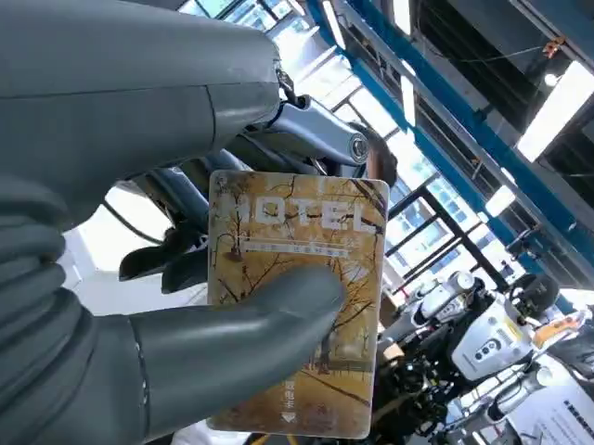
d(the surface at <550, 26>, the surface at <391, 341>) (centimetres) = 174
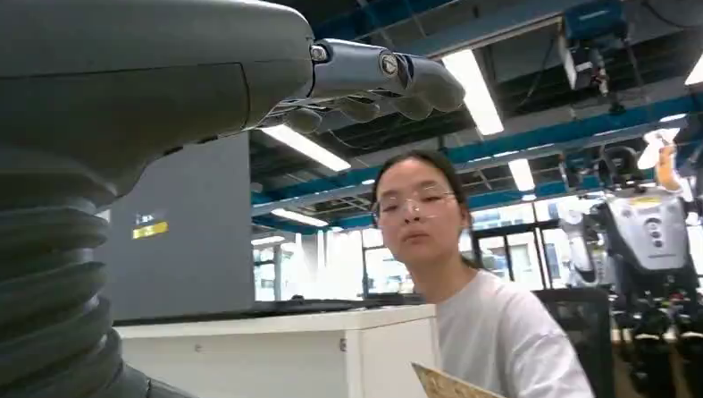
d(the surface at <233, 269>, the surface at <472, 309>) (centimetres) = 37
